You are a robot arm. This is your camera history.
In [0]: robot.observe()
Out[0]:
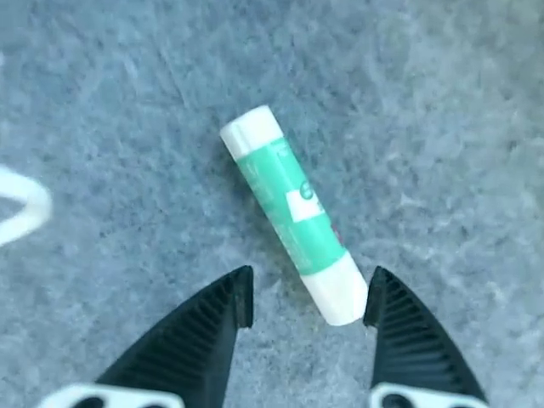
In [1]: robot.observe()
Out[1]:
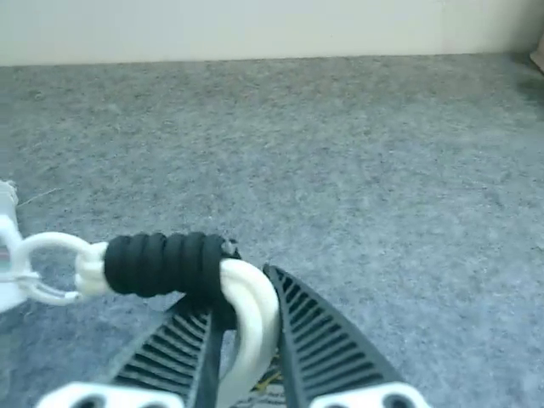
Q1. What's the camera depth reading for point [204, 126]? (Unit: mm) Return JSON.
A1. {"answer_mm": 431}

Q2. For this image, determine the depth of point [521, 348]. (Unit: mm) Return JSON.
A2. {"answer_mm": 259}

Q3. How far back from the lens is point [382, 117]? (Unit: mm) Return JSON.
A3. {"answer_mm": 457}

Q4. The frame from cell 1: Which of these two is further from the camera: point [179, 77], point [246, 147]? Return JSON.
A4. {"answer": "point [179, 77]"}

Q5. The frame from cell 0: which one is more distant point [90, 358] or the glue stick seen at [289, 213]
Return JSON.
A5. {"answer": "point [90, 358]"}

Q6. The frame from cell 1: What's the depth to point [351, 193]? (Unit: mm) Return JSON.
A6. {"answer_mm": 360}

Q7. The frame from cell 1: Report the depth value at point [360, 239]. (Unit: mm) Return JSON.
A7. {"answer_mm": 322}

